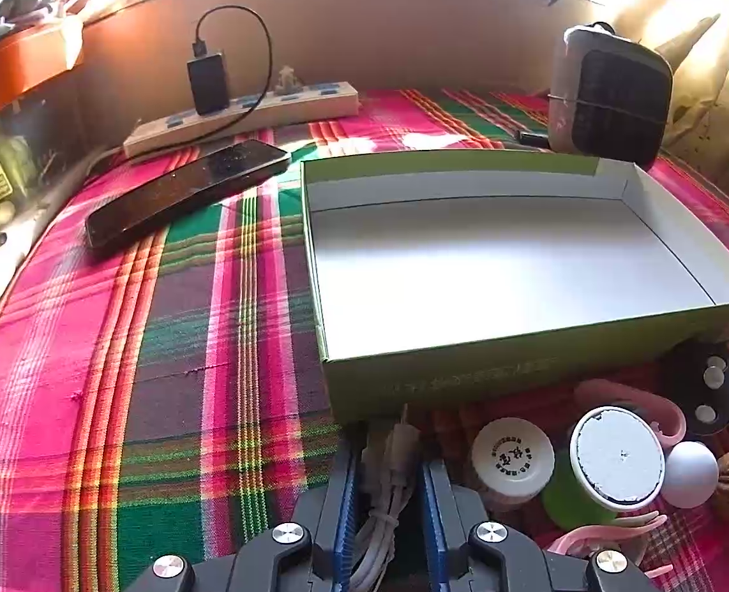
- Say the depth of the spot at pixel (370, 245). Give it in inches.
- 8.1 inches.
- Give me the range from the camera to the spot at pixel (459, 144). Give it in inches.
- 12.7 inches.
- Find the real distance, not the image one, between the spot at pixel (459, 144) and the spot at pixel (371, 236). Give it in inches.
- 6.7 inches.
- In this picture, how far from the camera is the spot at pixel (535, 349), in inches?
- 4.6 inches.
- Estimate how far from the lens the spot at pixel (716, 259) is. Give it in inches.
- 6.7 inches.
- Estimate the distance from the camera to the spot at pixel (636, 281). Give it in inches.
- 7.3 inches.
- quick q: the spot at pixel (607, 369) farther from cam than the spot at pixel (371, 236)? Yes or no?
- No.
